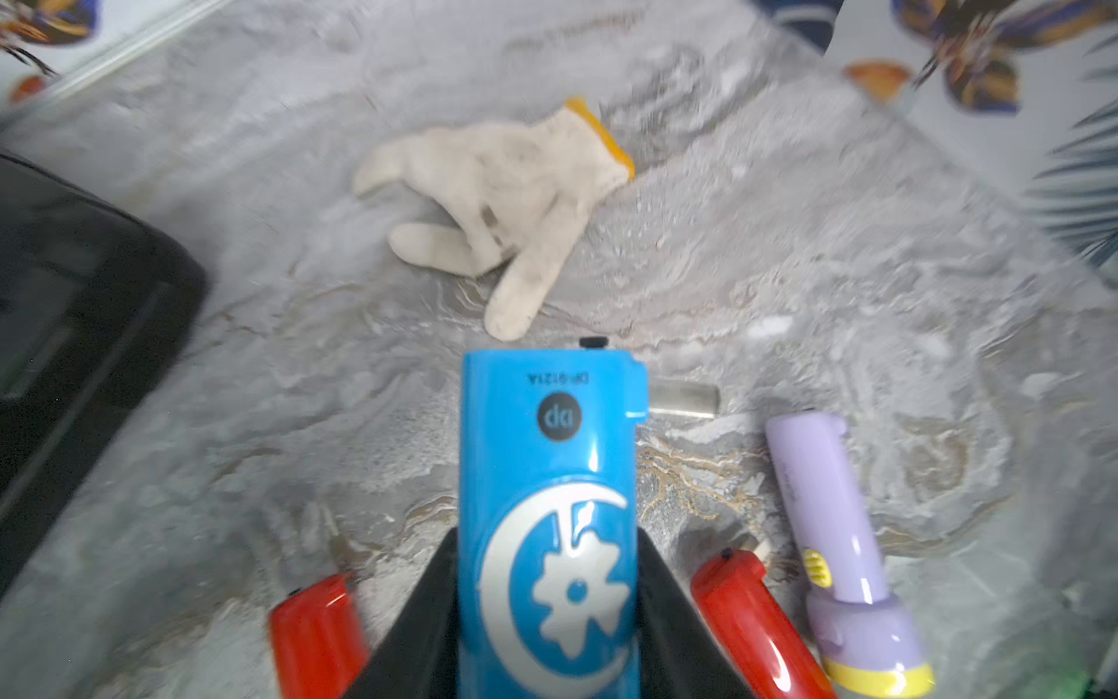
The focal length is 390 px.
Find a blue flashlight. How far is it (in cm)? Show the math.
Location: (548, 483)
Opposite edges: (460, 522), (635, 526)
Apparent span = sqrt((635 - 460)**2 + (526 - 522)**2) = 175 px
Real span ~ 3.0 cm
Distance = focal length * real span / apparent span = 390 * 3.0 / 175 = 6.7 cm
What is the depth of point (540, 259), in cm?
24.8
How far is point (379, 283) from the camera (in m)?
0.25
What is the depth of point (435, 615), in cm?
6.0
